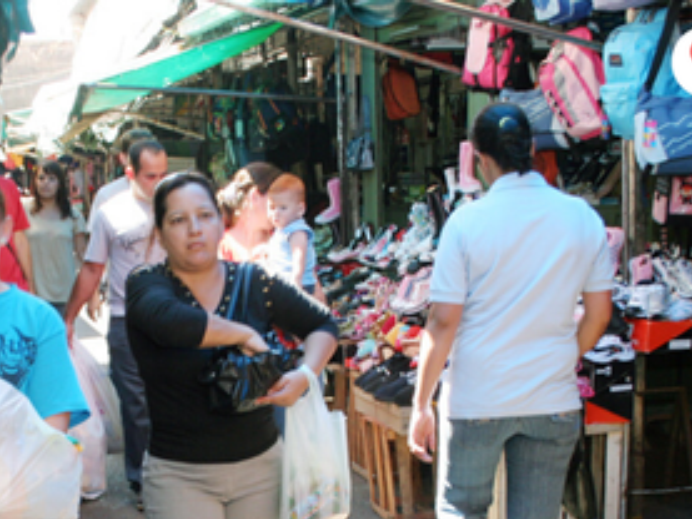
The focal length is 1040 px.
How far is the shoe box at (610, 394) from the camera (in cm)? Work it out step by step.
Opposite edges: (628, 362), (628, 420)
Physical size ≈ 29.8 cm
Apparent size = 420 - 362 = 58 px
Distance = focal length · physical size / apparent size = 1040 · 29.8 / 58 = 534.3 cm
